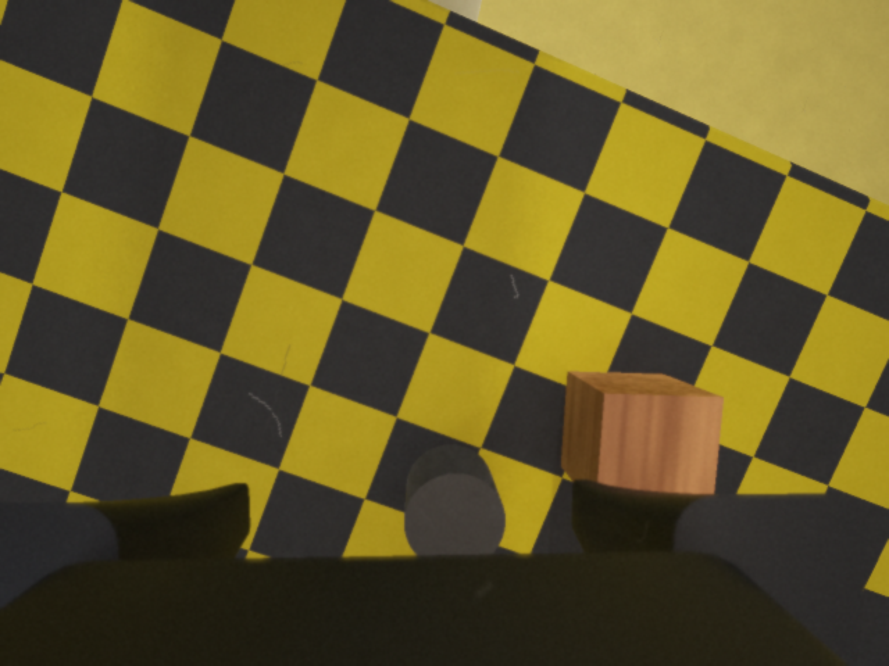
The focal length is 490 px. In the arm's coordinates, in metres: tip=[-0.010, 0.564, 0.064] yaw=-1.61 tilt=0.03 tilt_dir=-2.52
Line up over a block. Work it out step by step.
Block: at (641, 432)
Where the gripper would land: (415, 437)
Error right in the picture ≈ 0.060 m
Error up in the picture ≈ 0.011 m
Picture right, in the arm's axes = (cos(yaw), sin(yaw)) = (cos(-1.61), sin(-1.61)) = (-0.039, -0.999)
Picture up, in the arm's axes = (-sin(yaw), cos(yaw)) = (0.999, -0.039)
Move = error right · picture right + error up · picture up = 0.060 · (-0.039, -0.999) + 0.011 · (0.999, -0.039) = (0.009, -0.060) m
Target = tip + move = (-0.010, 0.564) + (0.009, -0.060) = (-0.001, 0.504) m
Length of the move = √(0.009² + (-0.060)²) = 0.061 m
Already lined up (within 0.02 m)? 0.061 ≥ 0.02, so no
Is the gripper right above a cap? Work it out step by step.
Cap: at (453, 504)
Where the gripper would land: (415, 437)
Error right in the picture ≈ 0.011 m
Error up in the picture ≈ -0.012 m
Picture right, in the arm's axes = (cos(yaw), sin(yaw)) = (cos(-1.61), sin(-1.61)) = (-0.039, -0.999)
Picture up, in the arm's axes = (-sin(yaw), cos(yaw)) = (0.999, -0.039)
Move = error right · picture right + error up · picture up = 0.011 · (-0.039, -0.999) + (-0.012) · (0.999, -0.039) = (-0.012, -0.011) m
Target = tip + move = (-0.010, 0.564) + (-0.012, -0.011) = (-0.022, 0.553) m
Length of the move = √((-0.012)² + (-0.011)²) = 0.016 m
Lined up (within 0.02 m)? 0.016 < 0.02, so yes
